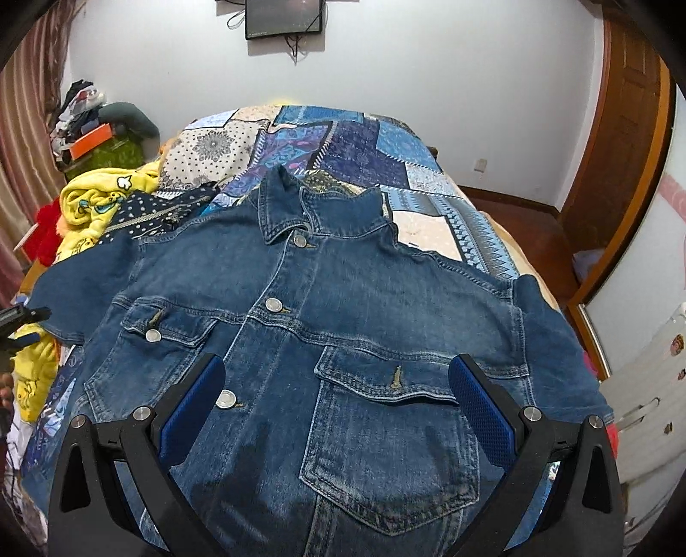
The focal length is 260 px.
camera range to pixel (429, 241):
35.3 centimetres
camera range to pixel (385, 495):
11.0 centimetres
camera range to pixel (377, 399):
17.7 centimetres
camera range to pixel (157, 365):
18.3 centimetres
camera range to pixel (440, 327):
24.1 centimetres
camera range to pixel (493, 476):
11.4 centimetres
